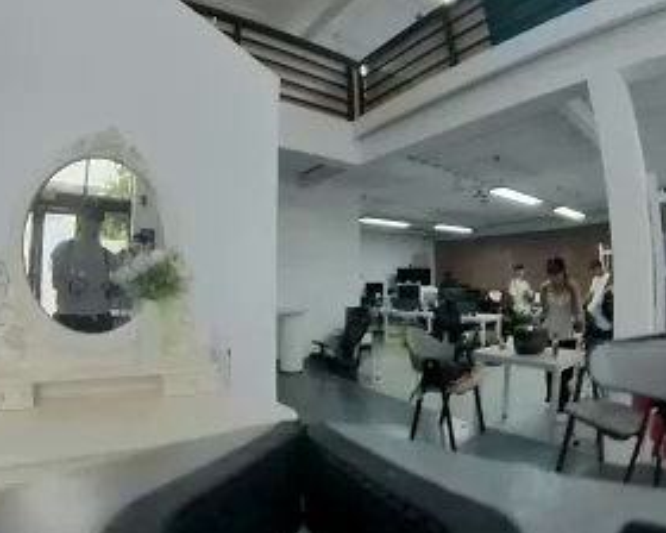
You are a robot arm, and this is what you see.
Find a dressing table. Give the pixel, then the depth in feet. (Use "n/a" if it's out of view.)
(63, 410), 2.7 feet
